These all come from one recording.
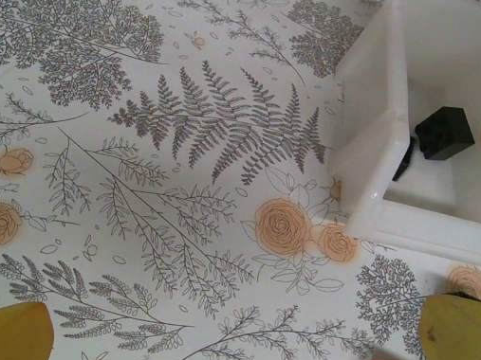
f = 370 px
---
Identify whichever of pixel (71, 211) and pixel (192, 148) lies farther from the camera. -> pixel (192, 148)
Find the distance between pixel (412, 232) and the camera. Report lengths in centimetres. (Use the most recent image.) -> 23.4 cm
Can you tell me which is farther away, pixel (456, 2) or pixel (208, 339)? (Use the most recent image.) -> pixel (456, 2)
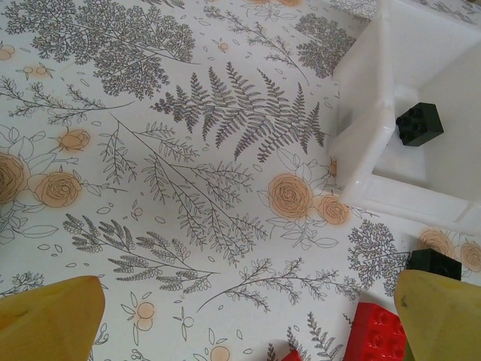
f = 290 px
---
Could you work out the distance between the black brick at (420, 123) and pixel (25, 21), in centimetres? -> 36.1 cm
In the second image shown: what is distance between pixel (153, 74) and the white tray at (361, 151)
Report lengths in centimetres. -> 18.5 cm
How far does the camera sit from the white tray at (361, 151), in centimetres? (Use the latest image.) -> 21.5 cm
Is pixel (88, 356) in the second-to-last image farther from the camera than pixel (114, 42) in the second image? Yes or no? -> no
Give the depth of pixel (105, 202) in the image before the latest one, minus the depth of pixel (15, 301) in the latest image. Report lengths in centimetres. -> 15.3 cm
